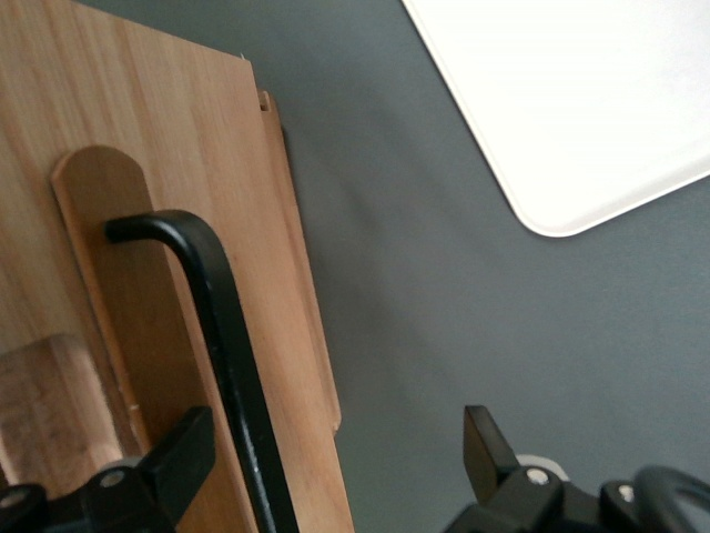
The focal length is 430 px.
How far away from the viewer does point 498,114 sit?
0.34 m

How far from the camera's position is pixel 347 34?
35.7 cm

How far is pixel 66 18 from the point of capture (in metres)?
0.13

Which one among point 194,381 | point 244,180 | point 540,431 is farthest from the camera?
point 540,431

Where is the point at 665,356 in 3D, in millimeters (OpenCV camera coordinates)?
(250, 74, 346)

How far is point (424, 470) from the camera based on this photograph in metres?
0.45

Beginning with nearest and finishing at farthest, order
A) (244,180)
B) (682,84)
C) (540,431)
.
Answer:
(244,180)
(682,84)
(540,431)

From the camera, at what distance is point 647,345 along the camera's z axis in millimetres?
348

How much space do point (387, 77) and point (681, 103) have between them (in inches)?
8.49

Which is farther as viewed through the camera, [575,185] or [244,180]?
[575,185]

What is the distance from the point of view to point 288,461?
0.692 feet

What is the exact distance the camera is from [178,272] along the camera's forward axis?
0.15m

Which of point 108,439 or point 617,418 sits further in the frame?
point 617,418

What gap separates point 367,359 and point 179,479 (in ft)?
1.08

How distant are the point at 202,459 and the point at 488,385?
12.80 inches

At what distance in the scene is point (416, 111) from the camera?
0.36 meters

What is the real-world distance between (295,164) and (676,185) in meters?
0.31

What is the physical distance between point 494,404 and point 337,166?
0.883 feet

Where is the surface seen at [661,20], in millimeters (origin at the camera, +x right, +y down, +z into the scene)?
(205, -168, 289)

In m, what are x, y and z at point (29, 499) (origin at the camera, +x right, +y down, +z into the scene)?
(-0.071, 0.050, 0.091)

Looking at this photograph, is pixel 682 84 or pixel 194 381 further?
pixel 682 84

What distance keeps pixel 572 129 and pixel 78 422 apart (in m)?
0.35

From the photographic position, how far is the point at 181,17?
40.1 cm
